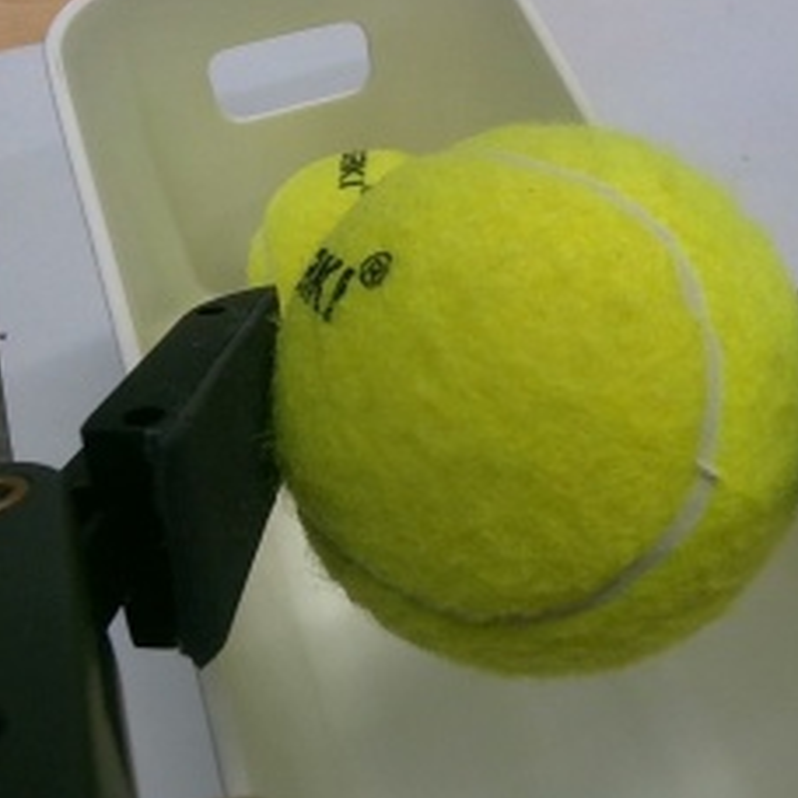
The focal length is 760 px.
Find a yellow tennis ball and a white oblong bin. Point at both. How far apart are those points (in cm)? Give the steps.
Yellow tennis ball: pixel (540, 397), depth ~ 6.2 cm
White oblong bin: pixel (148, 159), depth ~ 19.0 cm
Offset across the image ~ 10.9 cm
Depth offset = 19.0 - 6.2 = 12.8 cm
Straight-line distance = sqrt(offset across the image**2 + depth offset**2) = sqrt(10.9**2 + 12.8**2) = 16.8 cm
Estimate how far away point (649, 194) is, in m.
0.068
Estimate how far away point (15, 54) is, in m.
0.284
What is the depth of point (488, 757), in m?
0.184
